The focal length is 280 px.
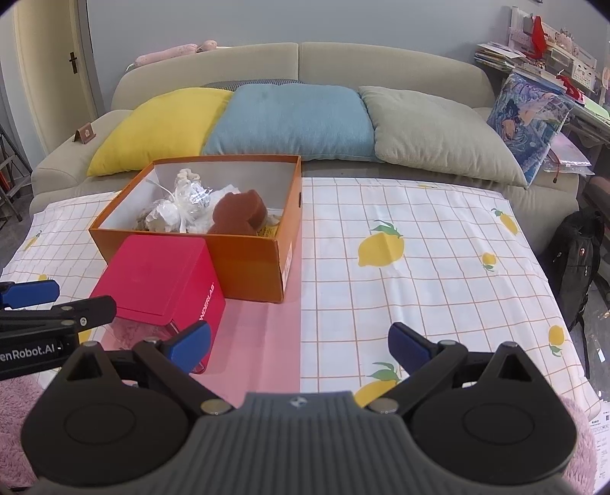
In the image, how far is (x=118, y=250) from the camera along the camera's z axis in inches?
12.08

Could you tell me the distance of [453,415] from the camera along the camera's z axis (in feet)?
0.160

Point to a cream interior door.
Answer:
(45, 68)

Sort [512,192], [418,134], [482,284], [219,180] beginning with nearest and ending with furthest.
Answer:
[482,284]
[219,180]
[418,134]
[512,192]

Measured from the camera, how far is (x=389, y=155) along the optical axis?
0.611 metres

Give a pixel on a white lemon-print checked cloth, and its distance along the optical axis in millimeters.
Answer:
(419,266), 438 millimeters

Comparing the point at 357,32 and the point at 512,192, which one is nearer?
the point at 512,192

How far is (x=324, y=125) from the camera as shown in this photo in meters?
0.634

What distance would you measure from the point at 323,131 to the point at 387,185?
0.199 m

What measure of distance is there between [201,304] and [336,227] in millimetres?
287

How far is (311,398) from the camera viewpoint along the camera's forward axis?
5.8 centimetres

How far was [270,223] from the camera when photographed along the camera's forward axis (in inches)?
17.08

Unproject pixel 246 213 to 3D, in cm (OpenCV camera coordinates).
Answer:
(-7.4, -6.1, 38.4)

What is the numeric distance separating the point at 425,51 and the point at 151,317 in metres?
1.630

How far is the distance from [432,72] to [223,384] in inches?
56.66

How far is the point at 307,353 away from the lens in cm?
34.3

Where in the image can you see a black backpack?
(579, 259)

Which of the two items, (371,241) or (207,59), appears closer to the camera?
(371,241)

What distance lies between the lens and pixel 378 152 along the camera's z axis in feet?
2.029

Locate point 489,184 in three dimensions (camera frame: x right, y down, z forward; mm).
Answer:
(534, -208, 663)
